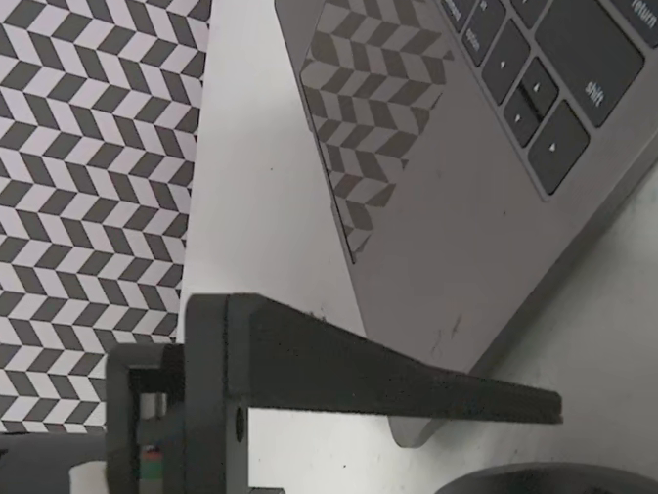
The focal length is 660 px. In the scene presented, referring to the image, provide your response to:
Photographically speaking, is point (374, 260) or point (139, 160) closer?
point (374, 260)

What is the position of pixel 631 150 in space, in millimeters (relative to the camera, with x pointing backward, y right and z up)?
(-152, 64, 18)

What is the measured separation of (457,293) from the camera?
0.650ft

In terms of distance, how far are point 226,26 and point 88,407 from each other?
1.187ft

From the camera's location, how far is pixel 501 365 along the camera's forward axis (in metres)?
0.181

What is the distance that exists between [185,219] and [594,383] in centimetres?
52.7

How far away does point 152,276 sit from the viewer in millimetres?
638

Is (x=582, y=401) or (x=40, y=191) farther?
(x=40, y=191)

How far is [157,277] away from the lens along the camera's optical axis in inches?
25.18

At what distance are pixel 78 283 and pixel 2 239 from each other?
0.247 ft

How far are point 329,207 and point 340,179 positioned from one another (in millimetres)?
13

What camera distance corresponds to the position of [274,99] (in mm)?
386

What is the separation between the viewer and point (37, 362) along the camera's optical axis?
1.983ft

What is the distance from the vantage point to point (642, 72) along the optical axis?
0.501 ft

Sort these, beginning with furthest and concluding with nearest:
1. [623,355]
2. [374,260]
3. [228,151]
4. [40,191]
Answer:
[40,191] > [228,151] > [374,260] > [623,355]

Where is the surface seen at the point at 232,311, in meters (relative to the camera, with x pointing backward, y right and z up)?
(-0.128, -0.019, -0.012)

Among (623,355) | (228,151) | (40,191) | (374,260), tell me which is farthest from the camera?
(40,191)

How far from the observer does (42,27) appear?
0.577 metres

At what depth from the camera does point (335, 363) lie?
141 millimetres

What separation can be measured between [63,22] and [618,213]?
1.783 feet

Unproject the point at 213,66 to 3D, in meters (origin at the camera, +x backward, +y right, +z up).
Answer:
(-0.527, -0.090, 0.125)

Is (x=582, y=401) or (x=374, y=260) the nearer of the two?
(x=582, y=401)

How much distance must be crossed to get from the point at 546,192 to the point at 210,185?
364mm
